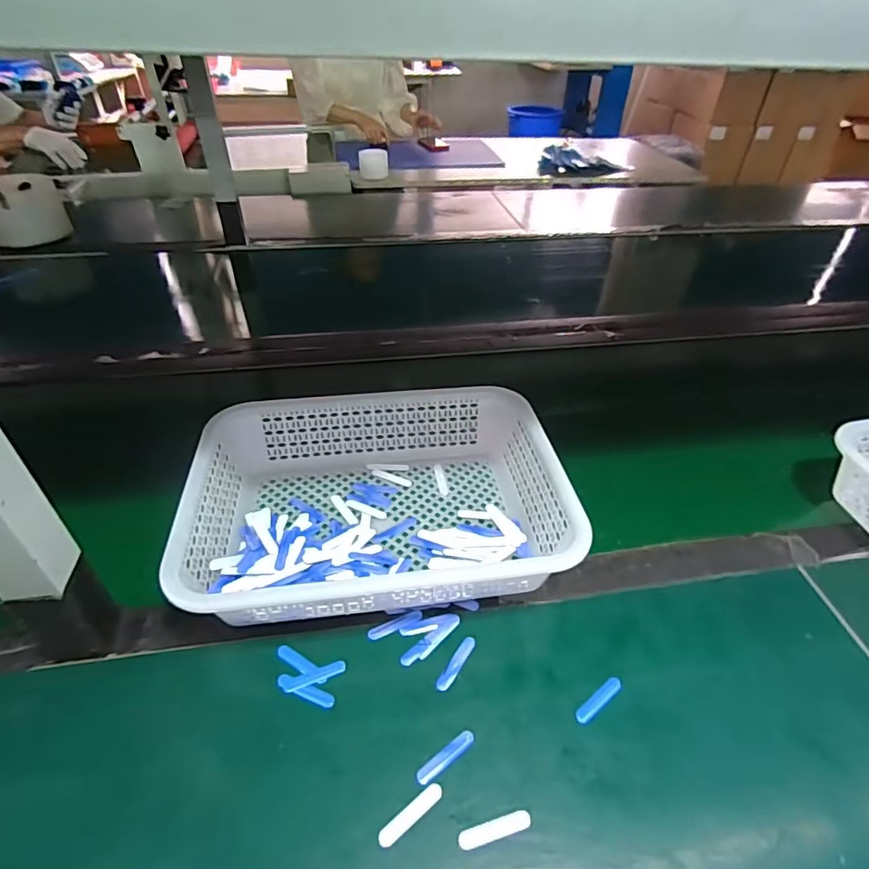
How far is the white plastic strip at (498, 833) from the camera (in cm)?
35.5
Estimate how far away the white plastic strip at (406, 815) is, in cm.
35.9
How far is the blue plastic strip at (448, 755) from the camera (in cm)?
38.8
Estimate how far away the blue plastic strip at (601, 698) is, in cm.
42.3
